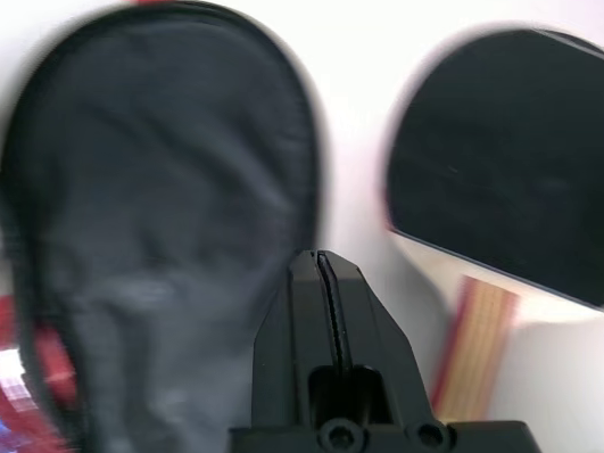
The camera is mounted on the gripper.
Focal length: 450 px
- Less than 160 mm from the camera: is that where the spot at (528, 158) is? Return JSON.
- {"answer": false}
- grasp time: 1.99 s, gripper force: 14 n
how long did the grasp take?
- 1.99 s
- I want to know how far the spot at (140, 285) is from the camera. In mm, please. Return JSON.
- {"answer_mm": 229}
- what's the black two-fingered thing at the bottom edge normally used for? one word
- gripping
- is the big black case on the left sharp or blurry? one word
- blurry
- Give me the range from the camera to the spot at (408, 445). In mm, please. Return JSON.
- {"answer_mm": 63}
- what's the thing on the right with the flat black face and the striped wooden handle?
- a ping-pong paddle
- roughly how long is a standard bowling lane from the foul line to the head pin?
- it's about 60 feet, or a bit over 18 metres.
